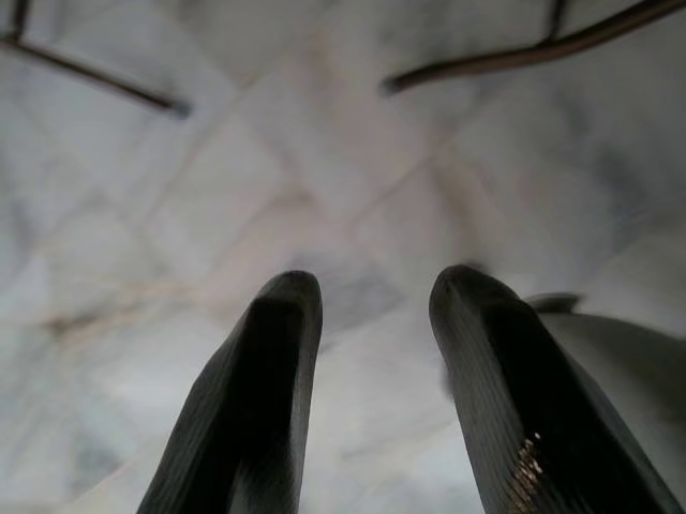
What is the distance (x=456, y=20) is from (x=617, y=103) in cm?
32.6

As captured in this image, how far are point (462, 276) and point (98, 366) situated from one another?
2.815ft

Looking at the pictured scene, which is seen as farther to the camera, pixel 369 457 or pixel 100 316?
pixel 100 316

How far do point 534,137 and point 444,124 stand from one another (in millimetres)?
164

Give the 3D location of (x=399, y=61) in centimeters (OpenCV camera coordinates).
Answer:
(9.3, -34.3, 76.8)

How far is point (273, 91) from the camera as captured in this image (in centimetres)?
78.3

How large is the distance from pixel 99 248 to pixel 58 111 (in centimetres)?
28.0

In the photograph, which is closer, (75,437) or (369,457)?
(369,457)

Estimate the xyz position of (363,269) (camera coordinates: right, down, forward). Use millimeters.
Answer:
(27, 21, 685)

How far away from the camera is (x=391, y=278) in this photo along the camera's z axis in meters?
0.68

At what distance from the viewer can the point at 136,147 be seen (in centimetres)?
79.3

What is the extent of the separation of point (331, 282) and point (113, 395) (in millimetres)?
454

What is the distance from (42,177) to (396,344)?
0.73 meters

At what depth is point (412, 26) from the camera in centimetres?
78.0

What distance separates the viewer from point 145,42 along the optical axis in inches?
31.91

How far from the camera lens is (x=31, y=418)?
0.80m

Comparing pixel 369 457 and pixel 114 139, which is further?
pixel 114 139

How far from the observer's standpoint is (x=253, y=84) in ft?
2.58

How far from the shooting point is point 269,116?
771 mm

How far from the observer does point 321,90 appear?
77.3cm

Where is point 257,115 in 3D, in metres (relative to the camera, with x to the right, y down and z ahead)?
(-0.158, -0.250, 0.773)
